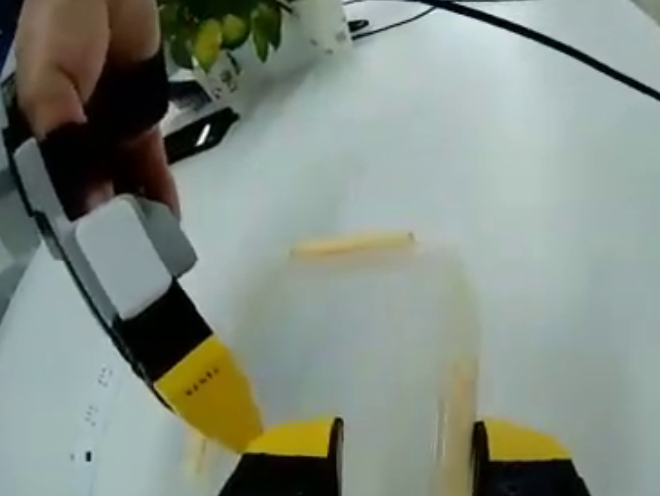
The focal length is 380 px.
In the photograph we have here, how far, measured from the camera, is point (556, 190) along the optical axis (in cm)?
22.5

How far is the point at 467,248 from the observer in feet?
0.755

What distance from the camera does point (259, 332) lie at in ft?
0.865

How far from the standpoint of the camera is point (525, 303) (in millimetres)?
191

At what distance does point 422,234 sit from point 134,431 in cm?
27.8

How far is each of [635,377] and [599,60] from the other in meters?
0.335

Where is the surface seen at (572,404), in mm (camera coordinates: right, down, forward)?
(114, 78, 146)

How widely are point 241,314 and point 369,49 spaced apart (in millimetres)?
419

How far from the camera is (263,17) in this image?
0.440m

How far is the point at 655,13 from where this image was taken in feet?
4.993

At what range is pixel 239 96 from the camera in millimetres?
581

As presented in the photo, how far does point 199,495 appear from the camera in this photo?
0.203 m

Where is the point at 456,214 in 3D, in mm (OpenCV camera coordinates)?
(86, -23, 251)

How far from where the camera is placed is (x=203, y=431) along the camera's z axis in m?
0.105

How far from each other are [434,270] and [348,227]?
3.23 inches

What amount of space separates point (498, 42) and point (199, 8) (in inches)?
15.43

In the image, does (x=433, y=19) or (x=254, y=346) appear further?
(x=433, y=19)

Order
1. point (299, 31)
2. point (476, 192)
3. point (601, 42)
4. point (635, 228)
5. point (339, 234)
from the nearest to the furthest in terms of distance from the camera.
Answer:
point (635, 228), point (476, 192), point (339, 234), point (601, 42), point (299, 31)

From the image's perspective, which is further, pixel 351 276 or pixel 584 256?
pixel 351 276

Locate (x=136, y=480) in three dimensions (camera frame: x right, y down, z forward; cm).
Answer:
(-16.1, 17.5, 22.9)

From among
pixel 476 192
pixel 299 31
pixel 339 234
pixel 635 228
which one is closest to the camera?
pixel 635 228

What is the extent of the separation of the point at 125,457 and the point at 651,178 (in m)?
0.455

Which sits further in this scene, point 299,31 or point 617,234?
point 299,31
